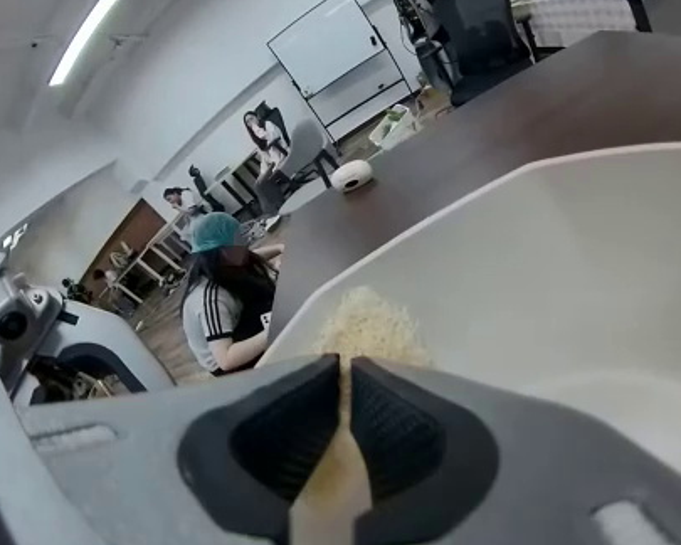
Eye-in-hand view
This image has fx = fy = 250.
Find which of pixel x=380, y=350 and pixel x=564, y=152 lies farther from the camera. That would be pixel x=564, y=152.
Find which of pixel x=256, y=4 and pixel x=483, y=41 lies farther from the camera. That would be pixel x=256, y=4.
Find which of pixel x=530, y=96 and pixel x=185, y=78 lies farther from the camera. That would be pixel x=185, y=78.
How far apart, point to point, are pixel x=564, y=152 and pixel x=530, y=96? roughly 0.18 m
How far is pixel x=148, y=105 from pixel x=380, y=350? Approximately 4.52 m.
